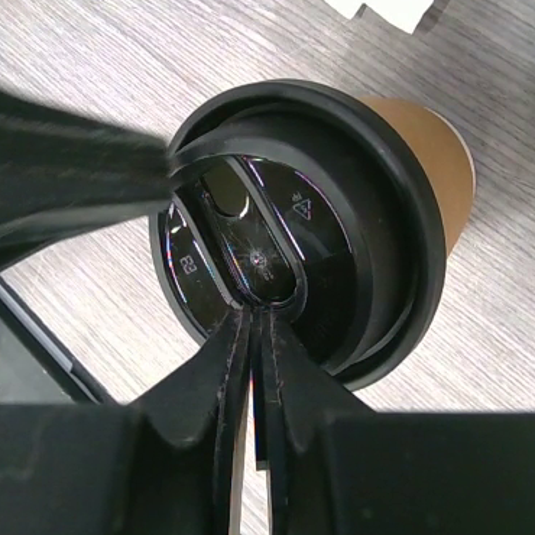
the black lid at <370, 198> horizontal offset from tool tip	26 mm to the right
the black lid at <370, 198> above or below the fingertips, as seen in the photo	above
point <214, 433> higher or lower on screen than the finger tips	lower
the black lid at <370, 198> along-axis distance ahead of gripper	8 mm
